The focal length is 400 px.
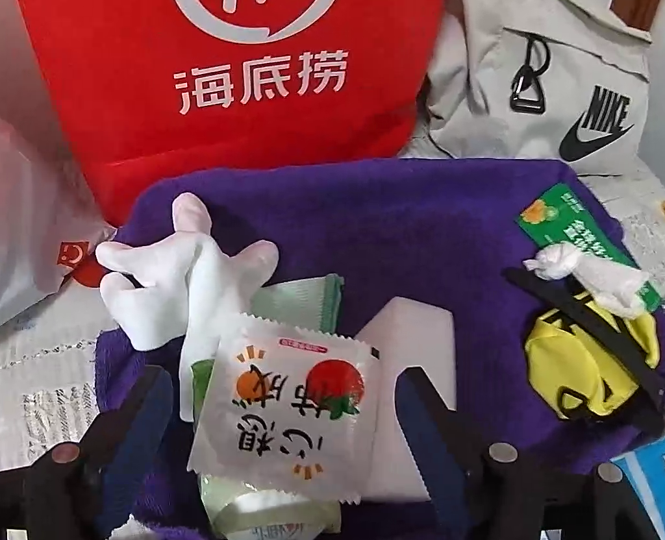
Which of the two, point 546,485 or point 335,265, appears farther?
point 335,265

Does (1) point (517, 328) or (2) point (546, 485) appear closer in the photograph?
(2) point (546, 485)

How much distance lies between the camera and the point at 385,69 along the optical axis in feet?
0.718

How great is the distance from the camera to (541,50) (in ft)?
0.811

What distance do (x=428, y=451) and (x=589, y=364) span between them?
147 mm

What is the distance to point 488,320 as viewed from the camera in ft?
0.754

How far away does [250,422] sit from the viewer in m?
0.133

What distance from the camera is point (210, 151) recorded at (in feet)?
0.720

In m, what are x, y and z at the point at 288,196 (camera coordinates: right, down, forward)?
(-0.026, -0.043, 0.233)

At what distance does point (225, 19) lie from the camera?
0.158 m

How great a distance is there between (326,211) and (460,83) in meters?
0.154

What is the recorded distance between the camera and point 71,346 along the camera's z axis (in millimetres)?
186

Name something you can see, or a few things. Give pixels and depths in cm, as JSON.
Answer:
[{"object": "purple towel", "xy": [421, 235], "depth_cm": 25.9}, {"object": "cup", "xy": [271, 531], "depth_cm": 12.2}, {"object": "snack packet", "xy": [288, 420], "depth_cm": 13.5}]

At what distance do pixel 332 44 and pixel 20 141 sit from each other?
0.605 ft

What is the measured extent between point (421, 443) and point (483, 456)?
0.80 inches

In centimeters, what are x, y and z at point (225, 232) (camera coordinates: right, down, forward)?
(-6.2, -2.2, 22.6)

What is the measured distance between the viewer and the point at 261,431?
0.132 m
